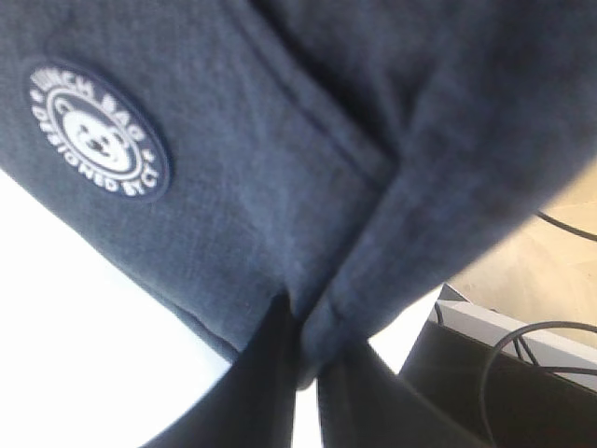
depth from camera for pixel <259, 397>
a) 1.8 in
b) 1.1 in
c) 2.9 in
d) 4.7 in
c) 2.9 in

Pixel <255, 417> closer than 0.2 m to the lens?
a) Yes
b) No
a) Yes

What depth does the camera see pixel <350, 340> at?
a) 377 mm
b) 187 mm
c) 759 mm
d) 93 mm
d) 93 mm

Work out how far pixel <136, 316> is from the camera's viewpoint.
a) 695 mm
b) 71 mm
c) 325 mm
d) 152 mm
d) 152 mm

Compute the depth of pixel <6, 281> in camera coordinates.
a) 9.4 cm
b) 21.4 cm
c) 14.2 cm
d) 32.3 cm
c) 14.2 cm

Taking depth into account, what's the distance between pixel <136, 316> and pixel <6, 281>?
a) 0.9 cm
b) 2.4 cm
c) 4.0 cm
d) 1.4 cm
c) 4.0 cm

